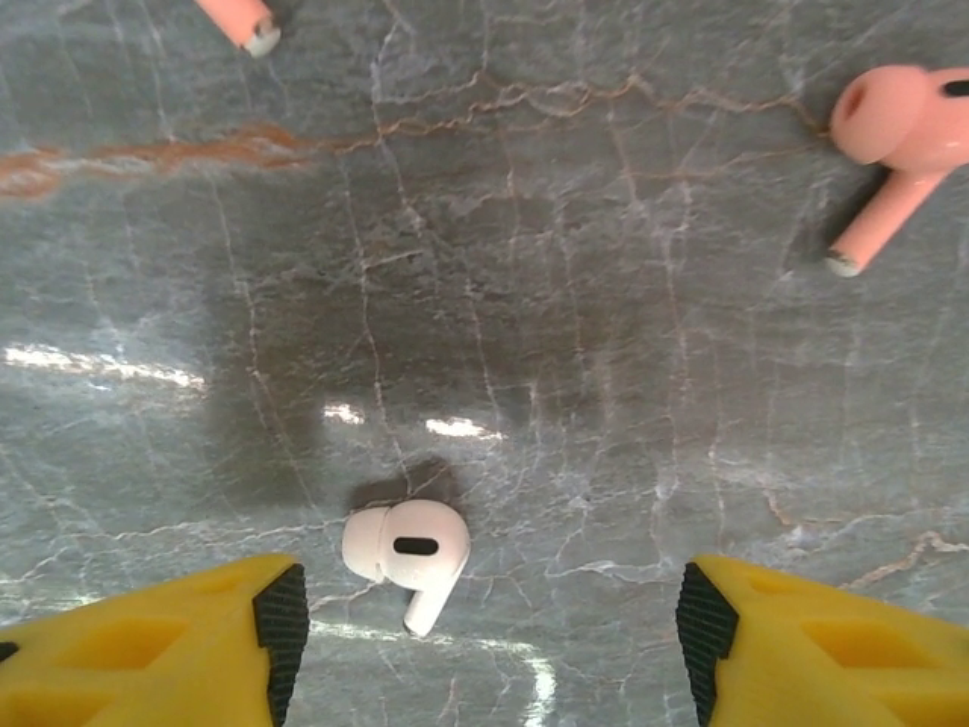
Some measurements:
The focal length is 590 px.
Query: With the photo rotated by two full turns, is the coral earbud seen at 901,144 to the right or left of the white earbud seen at 405,553?
Result: right
Query: If you rotated this photo by 180 degrees, would the white earbud seen at 405,553 be the higher of the two, compared with the coral earbud seen at 901,144?
Result: yes
Query: Name the side of the white earbud seen at 405,553 where the coral earbud seen at 901,144 isn't, left or right.
Result: left
